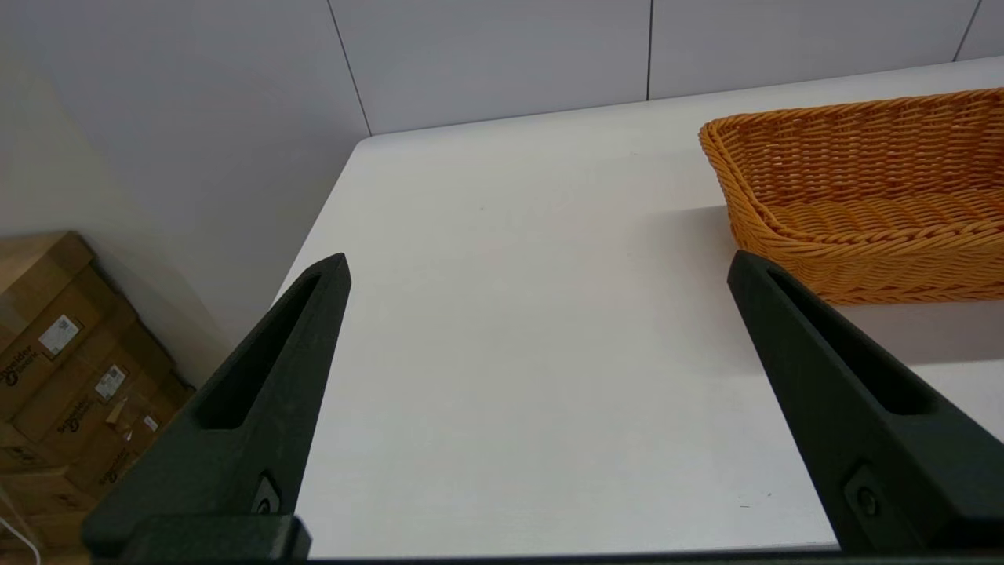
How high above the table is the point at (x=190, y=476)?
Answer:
About 23.5 centimeters
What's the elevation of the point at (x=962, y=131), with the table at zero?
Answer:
About 6.7 centimeters
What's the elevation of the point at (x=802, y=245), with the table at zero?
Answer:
About 8.9 centimeters
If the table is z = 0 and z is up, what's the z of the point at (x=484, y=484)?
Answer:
About 0.0 centimeters
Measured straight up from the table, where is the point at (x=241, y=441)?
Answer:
About 23.3 centimeters
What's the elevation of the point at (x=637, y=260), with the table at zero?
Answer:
About 0.0 centimeters
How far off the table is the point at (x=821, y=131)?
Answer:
About 7.6 centimeters
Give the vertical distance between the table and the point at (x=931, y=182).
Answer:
About 2.5 centimeters
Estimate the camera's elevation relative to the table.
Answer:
About 29.1 centimeters
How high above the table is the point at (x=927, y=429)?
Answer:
About 22.3 centimeters
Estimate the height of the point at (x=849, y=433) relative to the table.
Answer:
About 21.5 centimeters
